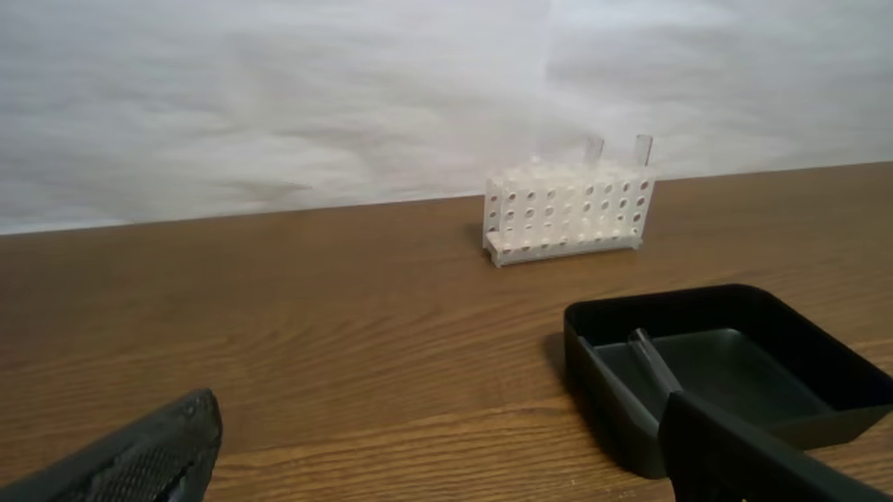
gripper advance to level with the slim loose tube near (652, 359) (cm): 22
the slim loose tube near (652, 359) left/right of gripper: right
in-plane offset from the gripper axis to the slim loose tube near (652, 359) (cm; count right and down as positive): 15, 16
